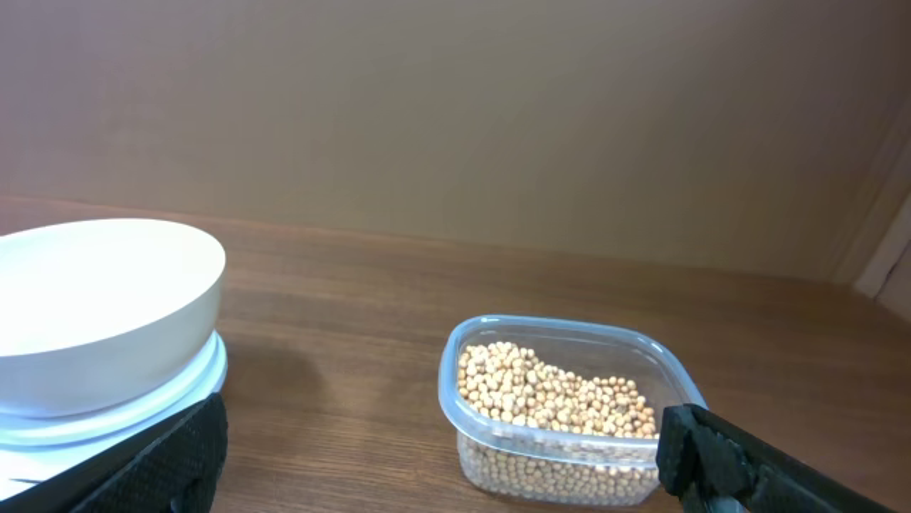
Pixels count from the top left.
<question>What advance is still needed to bring the fingertips level with the white bowl at [111, 280]? Reply in plain English.</question>
<answer>Along the tool axis, the white bowl at [111, 280] sits beyond the tool tip by 241 mm.</answer>
<question>right of the claw: the white bowl at [111, 280]?</question>
<answer>nope</answer>
